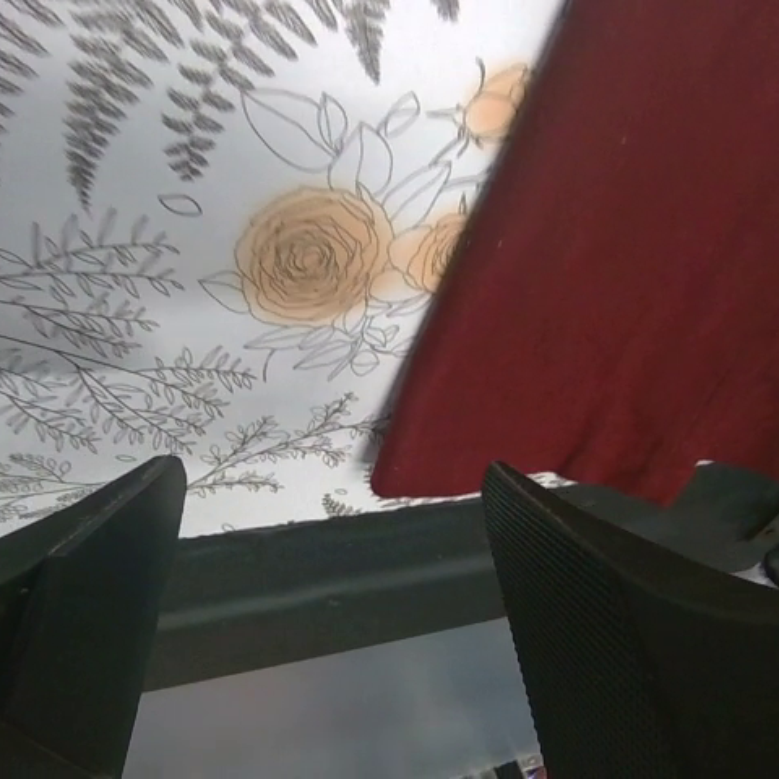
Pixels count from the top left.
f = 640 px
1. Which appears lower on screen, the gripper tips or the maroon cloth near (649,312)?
The gripper tips.
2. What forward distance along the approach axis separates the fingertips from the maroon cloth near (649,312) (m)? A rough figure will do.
Around 0.07 m.
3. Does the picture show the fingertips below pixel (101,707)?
No.
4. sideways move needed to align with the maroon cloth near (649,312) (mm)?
104 mm to the right.
